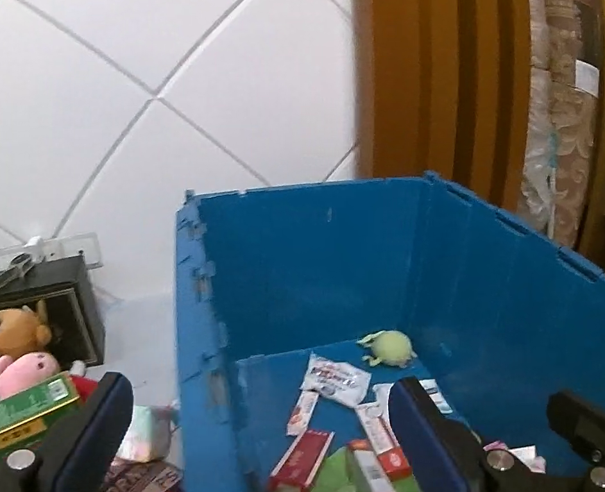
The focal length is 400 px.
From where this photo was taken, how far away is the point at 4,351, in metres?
0.414 m

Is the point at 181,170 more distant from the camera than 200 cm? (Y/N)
N

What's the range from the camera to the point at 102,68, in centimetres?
64.6 cm

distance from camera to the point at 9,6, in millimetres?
507 mm

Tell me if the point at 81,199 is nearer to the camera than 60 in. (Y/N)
Y

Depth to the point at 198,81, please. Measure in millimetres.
733 mm

